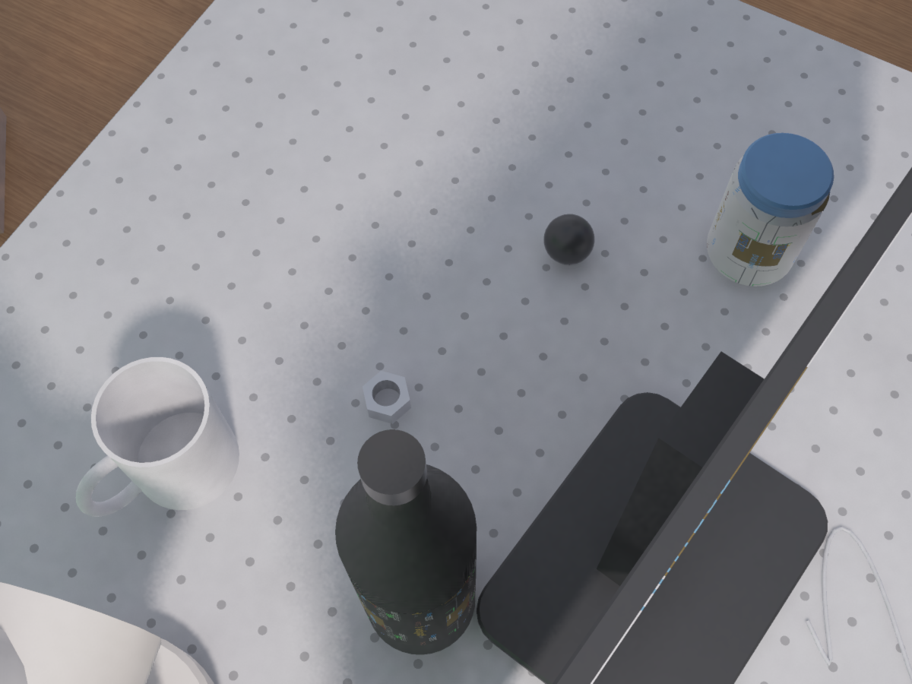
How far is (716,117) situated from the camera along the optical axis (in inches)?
35.78

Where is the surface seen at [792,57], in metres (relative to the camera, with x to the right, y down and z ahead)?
(0.293, -0.248, 0.934)

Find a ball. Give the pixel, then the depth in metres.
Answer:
(568, 239), 0.818 metres

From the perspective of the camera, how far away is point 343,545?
0.56 m

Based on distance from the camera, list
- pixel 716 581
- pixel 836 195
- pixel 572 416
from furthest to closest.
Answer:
pixel 836 195 → pixel 572 416 → pixel 716 581

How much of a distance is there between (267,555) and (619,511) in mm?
251

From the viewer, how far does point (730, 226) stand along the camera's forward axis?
31.04 inches

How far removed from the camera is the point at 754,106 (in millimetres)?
913

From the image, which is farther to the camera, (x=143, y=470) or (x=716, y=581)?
(x=716, y=581)

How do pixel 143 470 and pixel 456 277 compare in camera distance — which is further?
pixel 456 277

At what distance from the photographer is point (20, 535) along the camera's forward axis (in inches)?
30.13

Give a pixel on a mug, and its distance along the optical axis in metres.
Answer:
(156, 429), 0.793 metres

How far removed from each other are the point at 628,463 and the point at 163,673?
347mm

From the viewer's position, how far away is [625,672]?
71.1 centimetres

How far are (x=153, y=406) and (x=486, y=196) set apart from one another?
31.4cm

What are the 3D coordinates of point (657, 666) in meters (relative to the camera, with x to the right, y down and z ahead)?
(0.134, 0.216, 0.713)

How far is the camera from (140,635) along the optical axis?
1.788ft

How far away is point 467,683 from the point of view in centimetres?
71.9

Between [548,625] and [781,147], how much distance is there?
0.37 meters
